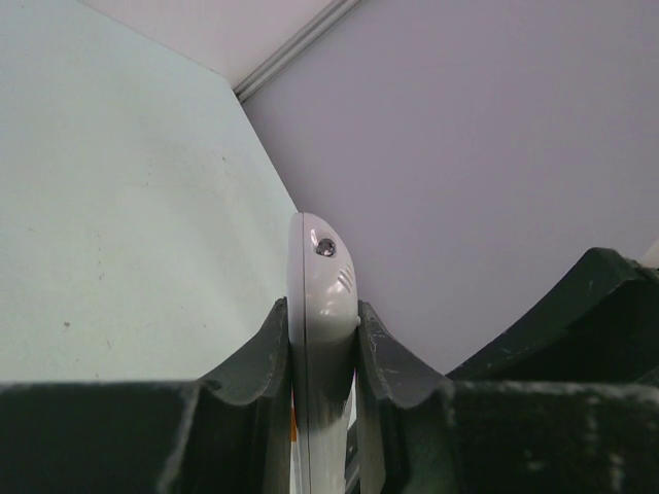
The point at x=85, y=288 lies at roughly 34.4 cm from the camera.
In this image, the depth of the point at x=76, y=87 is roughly 46.0 cm.
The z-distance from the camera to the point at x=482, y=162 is 74.4 cm.
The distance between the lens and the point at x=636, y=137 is 64.8 cm.
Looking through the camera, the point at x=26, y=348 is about 28.2 cm away.
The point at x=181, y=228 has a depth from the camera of 49.1 cm.
